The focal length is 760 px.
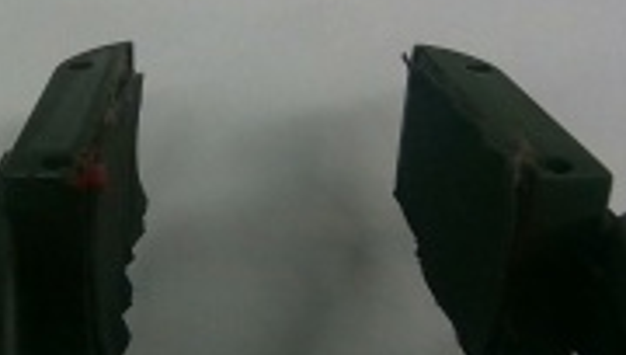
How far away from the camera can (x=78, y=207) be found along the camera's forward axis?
7.0 cm

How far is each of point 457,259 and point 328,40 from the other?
6.2 centimetres

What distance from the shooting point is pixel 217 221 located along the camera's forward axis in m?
0.12

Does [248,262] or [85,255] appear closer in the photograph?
[85,255]

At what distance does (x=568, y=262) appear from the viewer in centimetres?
7.8

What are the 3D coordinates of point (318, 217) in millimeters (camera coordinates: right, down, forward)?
(0, 6, 127)

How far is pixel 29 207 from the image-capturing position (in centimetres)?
7.0

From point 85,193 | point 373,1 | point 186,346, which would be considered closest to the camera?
point 85,193

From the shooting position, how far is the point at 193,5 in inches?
5.46

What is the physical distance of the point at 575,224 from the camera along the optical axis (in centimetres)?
7.6

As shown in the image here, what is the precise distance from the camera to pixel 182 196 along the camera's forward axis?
0.411 ft

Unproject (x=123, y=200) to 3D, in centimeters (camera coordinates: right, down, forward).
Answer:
(-2.2, 0.3, 8.7)

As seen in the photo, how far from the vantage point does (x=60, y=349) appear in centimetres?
7.5

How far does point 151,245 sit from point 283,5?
5.2 centimetres

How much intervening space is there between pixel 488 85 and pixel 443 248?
0.78 inches

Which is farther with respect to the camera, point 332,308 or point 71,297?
point 332,308

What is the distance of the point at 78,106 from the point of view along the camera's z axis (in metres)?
0.08

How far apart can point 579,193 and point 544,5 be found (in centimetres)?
8.2

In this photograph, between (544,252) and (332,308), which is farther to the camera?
(332,308)

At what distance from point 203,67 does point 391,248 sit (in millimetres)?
45

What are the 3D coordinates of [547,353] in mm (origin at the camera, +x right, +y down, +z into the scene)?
(23, 17, 81)

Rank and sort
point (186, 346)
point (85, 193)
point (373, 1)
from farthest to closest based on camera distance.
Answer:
point (373, 1) → point (186, 346) → point (85, 193)

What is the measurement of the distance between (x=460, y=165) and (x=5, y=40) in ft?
0.29
